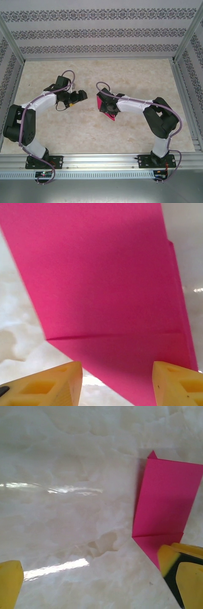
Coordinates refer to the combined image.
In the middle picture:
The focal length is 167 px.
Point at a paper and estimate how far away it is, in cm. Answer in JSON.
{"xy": [108, 288], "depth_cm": 10.0}
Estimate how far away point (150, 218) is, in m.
0.09
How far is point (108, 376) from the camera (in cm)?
11.0
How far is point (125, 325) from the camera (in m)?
0.10
